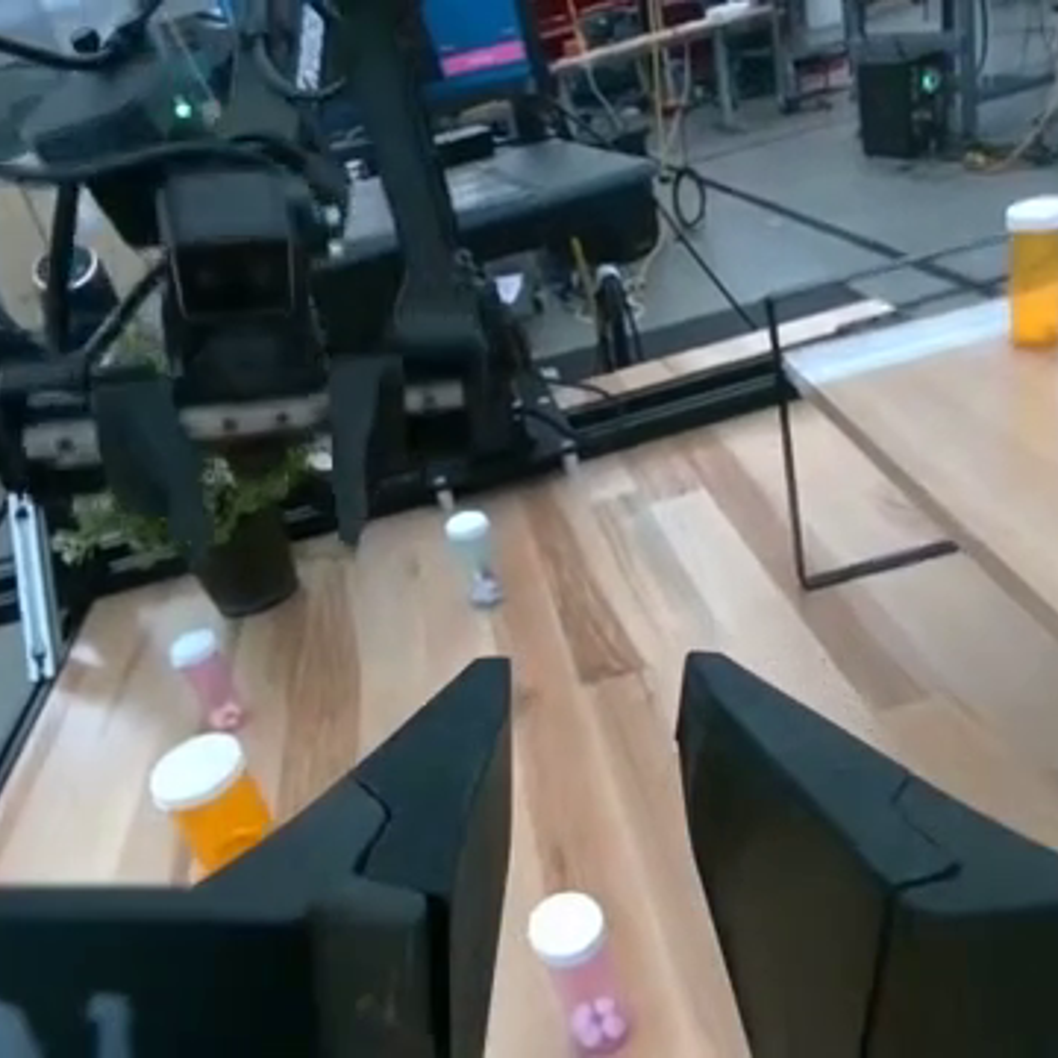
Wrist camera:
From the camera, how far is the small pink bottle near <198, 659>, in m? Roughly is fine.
The depth is 0.56 m.
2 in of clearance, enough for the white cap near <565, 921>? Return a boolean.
true
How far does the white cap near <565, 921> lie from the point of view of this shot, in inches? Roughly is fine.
The depth is 13 in.
